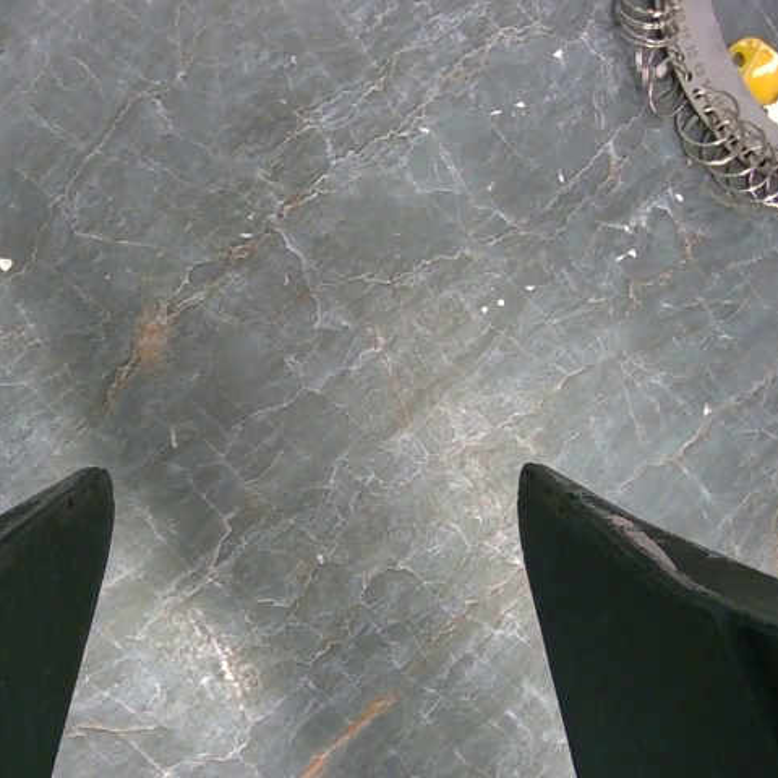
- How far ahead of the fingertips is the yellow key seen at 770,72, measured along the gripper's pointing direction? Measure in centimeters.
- 20.1cm
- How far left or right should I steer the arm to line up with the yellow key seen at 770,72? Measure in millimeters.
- right 189mm
